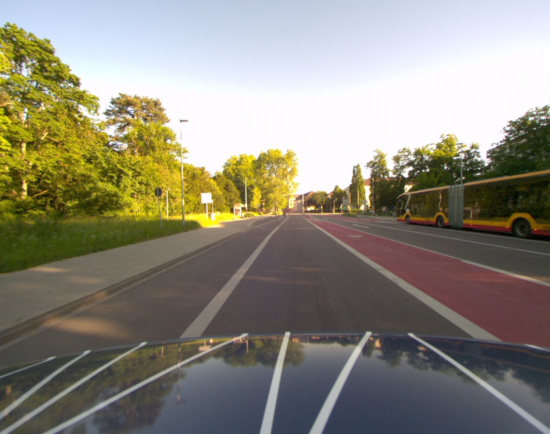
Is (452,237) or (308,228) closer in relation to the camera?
(452,237)

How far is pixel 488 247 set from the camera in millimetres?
9238

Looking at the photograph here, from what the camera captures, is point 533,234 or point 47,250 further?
point 533,234

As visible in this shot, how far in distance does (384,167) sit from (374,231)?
51189 millimetres

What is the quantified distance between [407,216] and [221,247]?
65.0ft

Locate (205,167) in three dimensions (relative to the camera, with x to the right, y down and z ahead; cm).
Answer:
(-2258, -1622, 7979)

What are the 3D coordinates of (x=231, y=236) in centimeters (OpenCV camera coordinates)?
(-271, 123, 1532)

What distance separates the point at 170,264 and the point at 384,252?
7.30m

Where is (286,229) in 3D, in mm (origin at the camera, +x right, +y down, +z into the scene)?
(1022, 1051, 19708)

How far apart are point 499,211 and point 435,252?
303 inches

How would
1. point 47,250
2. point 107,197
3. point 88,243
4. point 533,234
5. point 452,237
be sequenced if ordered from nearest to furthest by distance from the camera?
point 47,250
point 88,243
point 533,234
point 452,237
point 107,197

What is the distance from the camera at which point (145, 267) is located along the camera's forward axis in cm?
744

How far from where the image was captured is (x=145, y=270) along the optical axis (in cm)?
708

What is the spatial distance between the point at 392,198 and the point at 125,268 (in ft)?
187

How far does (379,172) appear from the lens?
2377 inches

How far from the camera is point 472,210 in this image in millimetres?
14994

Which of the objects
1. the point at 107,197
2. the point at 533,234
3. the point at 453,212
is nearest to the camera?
the point at 533,234

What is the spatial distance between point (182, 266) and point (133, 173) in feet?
86.0

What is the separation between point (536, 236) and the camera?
34.2 feet

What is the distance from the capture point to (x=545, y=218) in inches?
393

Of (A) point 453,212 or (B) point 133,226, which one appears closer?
(B) point 133,226

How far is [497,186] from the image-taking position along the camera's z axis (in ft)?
41.2

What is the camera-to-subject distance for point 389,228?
63.1 ft
